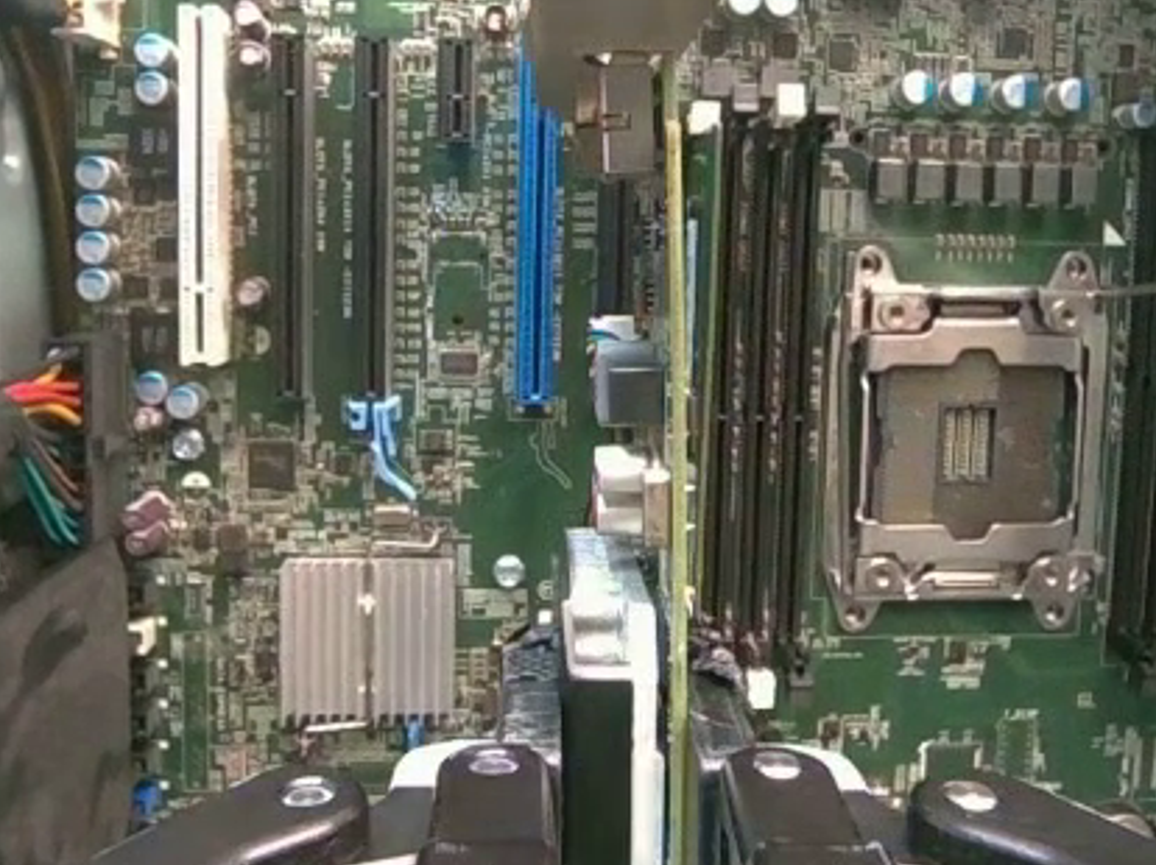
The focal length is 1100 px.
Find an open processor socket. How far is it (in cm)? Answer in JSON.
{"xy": [970, 417], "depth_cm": 29.1}
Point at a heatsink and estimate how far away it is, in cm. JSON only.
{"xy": [364, 637], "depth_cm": 28.4}
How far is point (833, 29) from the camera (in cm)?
28.2
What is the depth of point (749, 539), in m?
0.289
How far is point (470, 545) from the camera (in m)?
0.288
